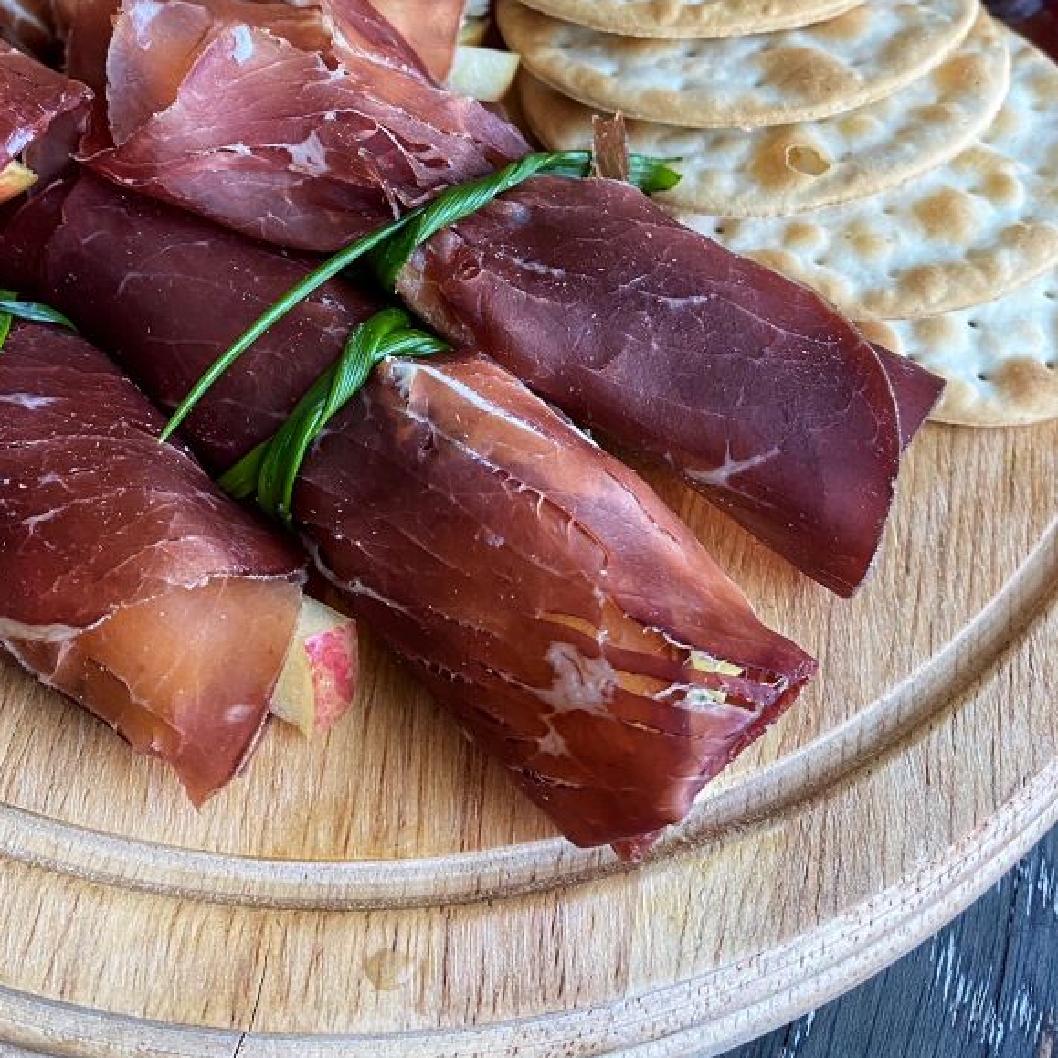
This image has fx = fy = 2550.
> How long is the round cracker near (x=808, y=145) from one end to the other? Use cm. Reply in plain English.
The span of the round cracker near (x=808, y=145) along its longest direction is 6.1 cm.
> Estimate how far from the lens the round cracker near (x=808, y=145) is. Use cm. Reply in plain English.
Looking through the camera, the round cracker near (x=808, y=145) is about 34.7 cm away.
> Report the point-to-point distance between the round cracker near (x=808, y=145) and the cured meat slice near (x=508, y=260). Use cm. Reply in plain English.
Going straight from the round cracker near (x=808, y=145) to the cured meat slice near (x=508, y=260) covers 5.3 cm.
